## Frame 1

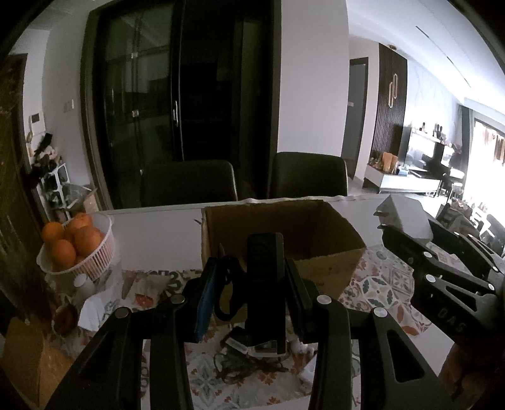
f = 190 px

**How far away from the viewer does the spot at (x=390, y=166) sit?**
approx. 2.12 metres

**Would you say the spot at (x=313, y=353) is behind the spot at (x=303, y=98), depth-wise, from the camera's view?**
no

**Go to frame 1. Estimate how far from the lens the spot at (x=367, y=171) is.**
approx. 2.46 metres

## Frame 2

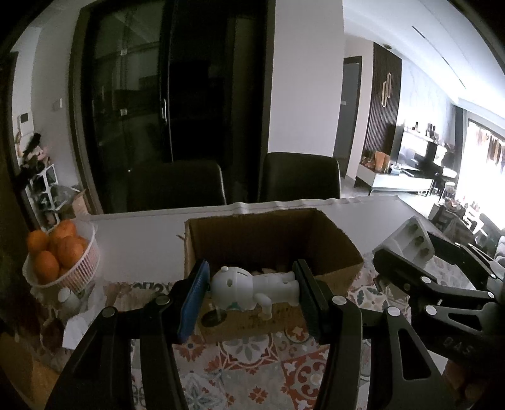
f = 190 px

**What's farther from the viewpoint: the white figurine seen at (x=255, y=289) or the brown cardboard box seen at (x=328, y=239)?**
the brown cardboard box

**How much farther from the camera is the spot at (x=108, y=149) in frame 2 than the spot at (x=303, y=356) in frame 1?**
0.97 metres

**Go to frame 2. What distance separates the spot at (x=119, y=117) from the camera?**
approx. 1.10 metres

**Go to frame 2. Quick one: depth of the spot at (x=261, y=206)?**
approx. 0.63 metres

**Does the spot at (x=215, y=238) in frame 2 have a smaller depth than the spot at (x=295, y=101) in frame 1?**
yes

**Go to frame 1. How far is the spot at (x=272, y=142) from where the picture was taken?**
approx. 1.37 metres

